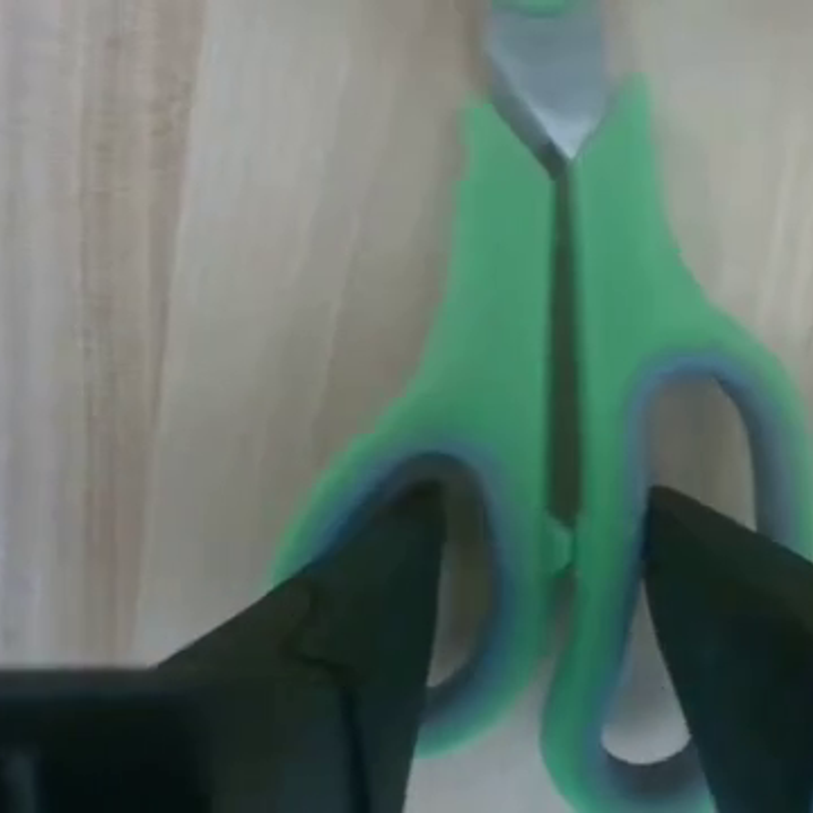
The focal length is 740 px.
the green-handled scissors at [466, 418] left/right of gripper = left
